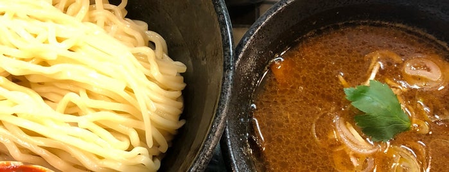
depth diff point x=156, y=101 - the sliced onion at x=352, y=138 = -2 in.
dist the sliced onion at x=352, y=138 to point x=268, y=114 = 2 in.
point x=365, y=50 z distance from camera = 15 in.
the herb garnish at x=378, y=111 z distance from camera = 14 in.
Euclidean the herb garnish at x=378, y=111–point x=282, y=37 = 3 in.
